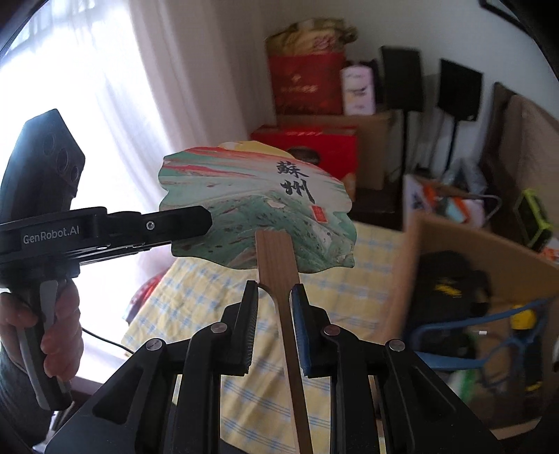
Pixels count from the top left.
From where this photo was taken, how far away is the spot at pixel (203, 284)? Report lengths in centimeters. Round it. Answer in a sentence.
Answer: The distance between the lens and the spot at pixel (203, 284) is 34 centimeters.
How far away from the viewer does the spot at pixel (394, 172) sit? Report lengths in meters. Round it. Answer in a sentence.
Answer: Looking through the camera, the spot at pixel (394, 172) is about 0.91 meters away.
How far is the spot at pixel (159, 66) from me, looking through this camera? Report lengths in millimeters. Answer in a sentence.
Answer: The spot at pixel (159, 66) lies at roughly 279 millimeters from the camera.
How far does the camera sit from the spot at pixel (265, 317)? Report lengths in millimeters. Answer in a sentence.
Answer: The spot at pixel (265, 317) lies at roughly 282 millimeters from the camera.
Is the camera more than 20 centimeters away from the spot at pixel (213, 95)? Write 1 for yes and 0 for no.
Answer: 1
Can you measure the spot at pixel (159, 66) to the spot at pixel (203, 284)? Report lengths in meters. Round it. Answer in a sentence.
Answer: Taking depth into account, the spot at pixel (159, 66) and the spot at pixel (203, 284) are 0.43 meters apart.
